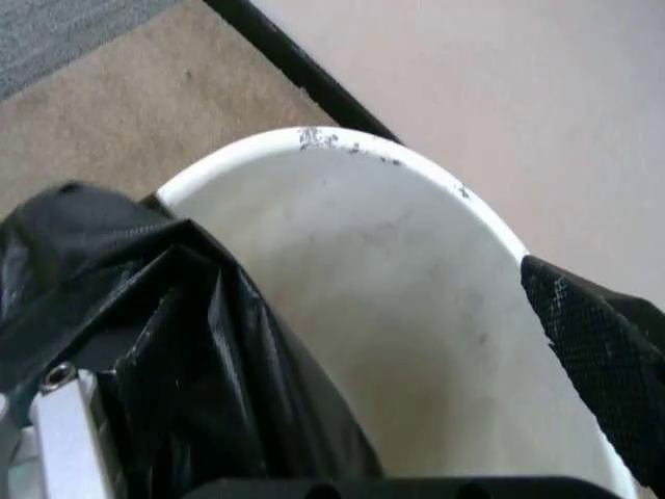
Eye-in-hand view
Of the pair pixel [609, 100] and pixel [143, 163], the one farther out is pixel [143, 163].
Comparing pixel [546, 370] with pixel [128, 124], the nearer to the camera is pixel [546, 370].
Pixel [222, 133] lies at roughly 20.6 in from the camera.
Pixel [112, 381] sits 2.7 in from the camera.
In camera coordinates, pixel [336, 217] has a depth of 8.3 in.
